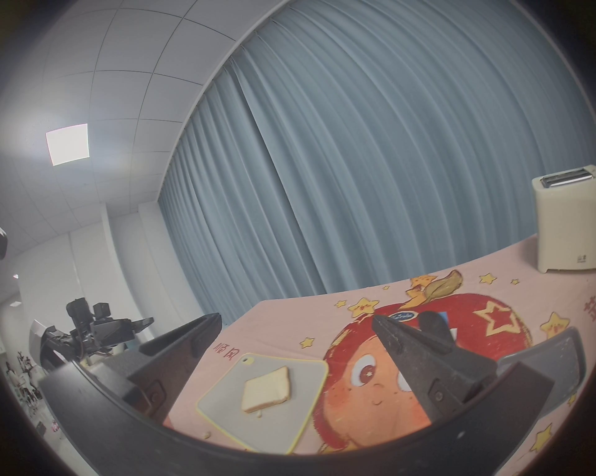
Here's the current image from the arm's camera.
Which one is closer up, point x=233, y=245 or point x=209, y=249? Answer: The closer one is point x=233, y=245.
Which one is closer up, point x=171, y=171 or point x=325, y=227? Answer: The closer one is point x=325, y=227.
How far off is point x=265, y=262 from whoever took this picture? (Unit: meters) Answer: Its depth is about 1.39 m.
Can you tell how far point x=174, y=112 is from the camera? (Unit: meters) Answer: Its depth is about 1.33 m.
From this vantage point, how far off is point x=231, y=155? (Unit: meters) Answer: Close to 1.29 m.
